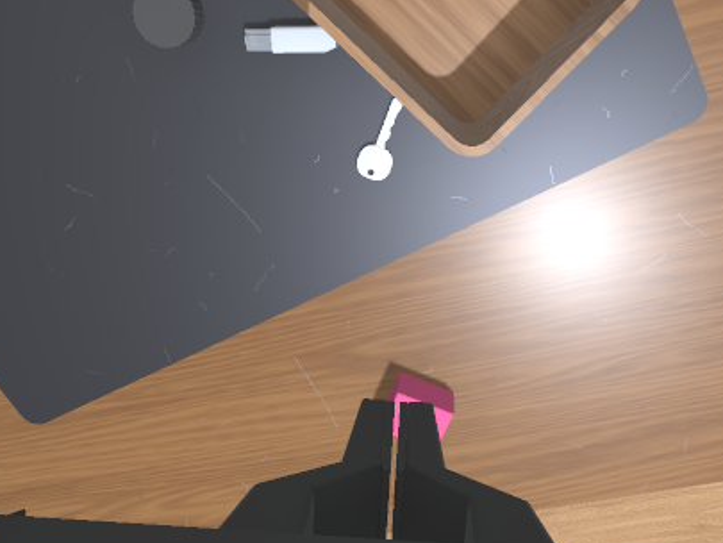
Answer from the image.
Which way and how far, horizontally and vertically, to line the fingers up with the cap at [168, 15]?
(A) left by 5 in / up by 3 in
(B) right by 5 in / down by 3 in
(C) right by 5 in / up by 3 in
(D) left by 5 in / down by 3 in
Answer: A
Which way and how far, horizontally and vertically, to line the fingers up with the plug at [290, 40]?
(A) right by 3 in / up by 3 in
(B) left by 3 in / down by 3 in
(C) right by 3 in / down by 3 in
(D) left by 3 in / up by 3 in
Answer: D
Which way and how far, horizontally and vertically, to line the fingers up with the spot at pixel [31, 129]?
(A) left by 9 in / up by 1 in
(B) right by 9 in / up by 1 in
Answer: A
